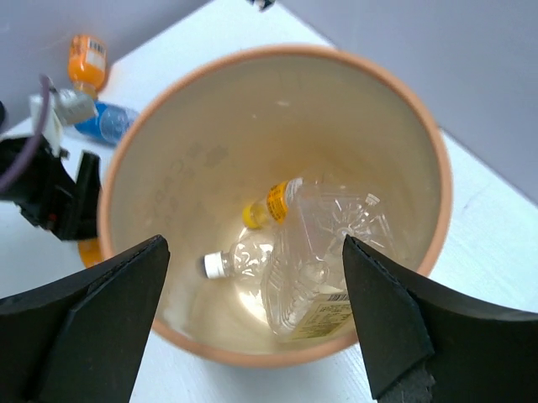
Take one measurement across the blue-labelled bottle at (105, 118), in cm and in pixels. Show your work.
Actual size ≈ 6.2 cm
Endpoints: (100, 139), (110, 104)
Size in the image = √((110 - 100)² + (139 - 104)²) = 36 px
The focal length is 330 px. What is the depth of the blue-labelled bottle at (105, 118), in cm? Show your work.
Depth = focal length · actual size / size in the image = 330 · 6.2 / 36 = 56.8 cm
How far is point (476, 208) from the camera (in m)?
0.437
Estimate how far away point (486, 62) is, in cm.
36.7
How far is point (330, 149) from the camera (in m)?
0.338
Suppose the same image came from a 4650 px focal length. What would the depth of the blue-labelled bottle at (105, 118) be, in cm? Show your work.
Depth = focal length · actual size / size in the image = 4650 · 6.2 / 36 = 800.8 cm
